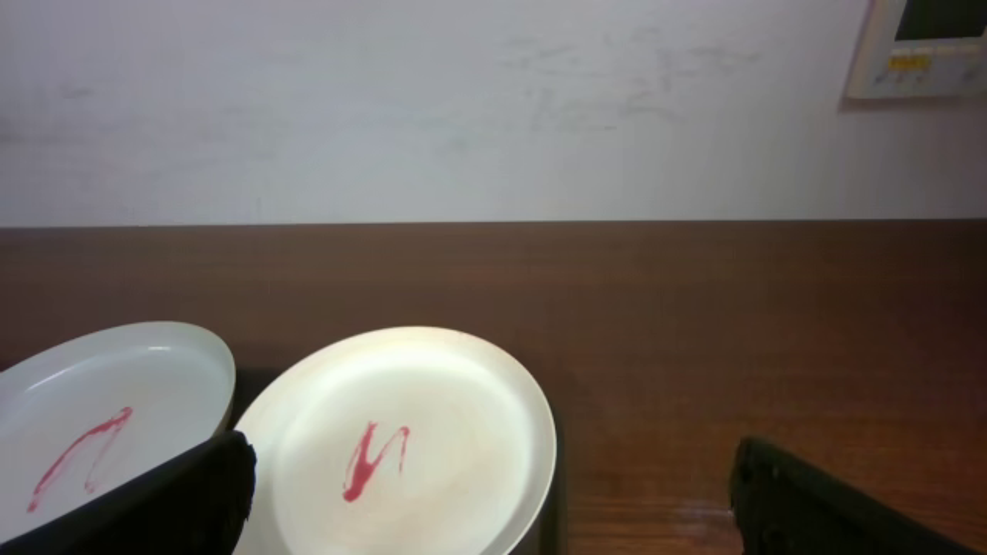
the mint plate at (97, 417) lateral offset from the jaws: 10.6in left
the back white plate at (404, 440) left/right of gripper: Left
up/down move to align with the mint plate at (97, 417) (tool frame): 6.2in down
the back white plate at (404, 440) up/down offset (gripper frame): 6.0in down
